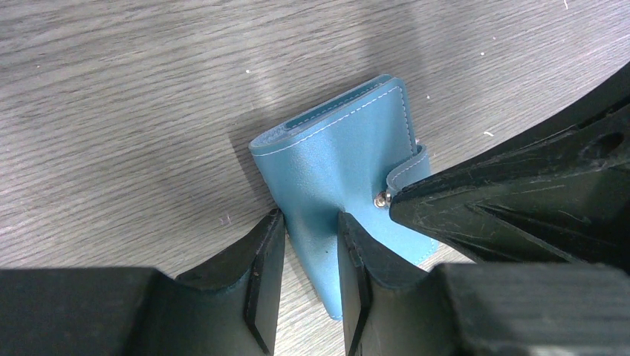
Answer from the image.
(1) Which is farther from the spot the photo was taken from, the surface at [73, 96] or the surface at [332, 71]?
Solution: the surface at [332, 71]
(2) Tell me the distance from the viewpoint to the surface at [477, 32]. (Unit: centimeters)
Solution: 17.7 centimetres
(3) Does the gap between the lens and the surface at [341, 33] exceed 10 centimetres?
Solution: yep
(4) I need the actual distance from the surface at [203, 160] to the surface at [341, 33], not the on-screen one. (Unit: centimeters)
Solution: 8.1 centimetres
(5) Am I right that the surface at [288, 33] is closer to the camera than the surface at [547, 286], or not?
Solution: nope
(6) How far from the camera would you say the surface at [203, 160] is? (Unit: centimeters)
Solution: 12.9 centimetres
